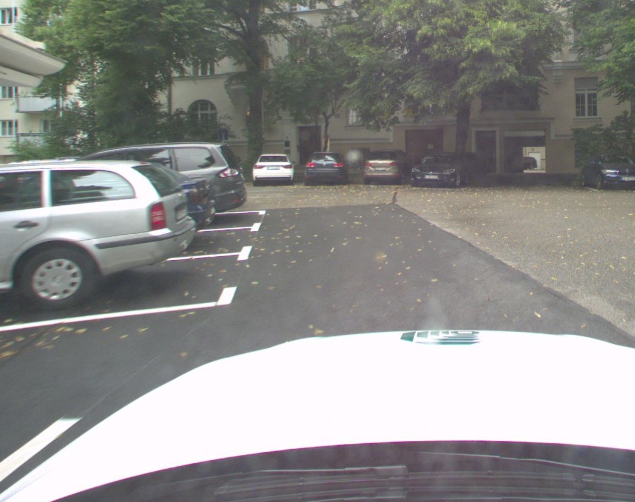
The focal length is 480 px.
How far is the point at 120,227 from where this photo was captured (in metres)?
5.68

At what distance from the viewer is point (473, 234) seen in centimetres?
799

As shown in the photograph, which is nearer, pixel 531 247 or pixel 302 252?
pixel 531 247

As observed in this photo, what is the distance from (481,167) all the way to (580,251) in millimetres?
18222

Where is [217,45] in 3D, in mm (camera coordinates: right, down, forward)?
(-4213, -8633, 20927)

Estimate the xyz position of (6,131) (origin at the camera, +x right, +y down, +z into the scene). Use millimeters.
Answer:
(-22337, -9248, 41355)

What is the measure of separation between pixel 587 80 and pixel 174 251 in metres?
26.4

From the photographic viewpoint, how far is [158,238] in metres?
5.79

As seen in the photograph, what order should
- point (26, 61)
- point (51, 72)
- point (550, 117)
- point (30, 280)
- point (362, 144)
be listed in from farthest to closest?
1. point (362, 144)
2. point (550, 117)
3. point (51, 72)
4. point (26, 61)
5. point (30, 280)

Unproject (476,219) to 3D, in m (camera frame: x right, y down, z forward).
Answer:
(3.24, -0.57, 9.51)

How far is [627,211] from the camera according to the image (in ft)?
31.2

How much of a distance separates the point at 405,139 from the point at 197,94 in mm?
15312

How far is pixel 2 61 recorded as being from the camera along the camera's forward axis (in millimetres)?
11346

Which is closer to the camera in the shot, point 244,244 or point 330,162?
point 244,244

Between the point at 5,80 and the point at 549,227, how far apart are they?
12.0 m

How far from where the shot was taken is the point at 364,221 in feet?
33.0

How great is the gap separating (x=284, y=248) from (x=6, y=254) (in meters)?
3.34

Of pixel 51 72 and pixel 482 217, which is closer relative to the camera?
pixel 482 217

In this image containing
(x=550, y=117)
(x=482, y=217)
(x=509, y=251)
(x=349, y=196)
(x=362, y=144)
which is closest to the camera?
(x=509, y=251)

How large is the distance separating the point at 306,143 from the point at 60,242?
28102mm

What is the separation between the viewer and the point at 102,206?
567cm

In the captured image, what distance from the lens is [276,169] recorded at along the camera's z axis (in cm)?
2163

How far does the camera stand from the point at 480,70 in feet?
49.3
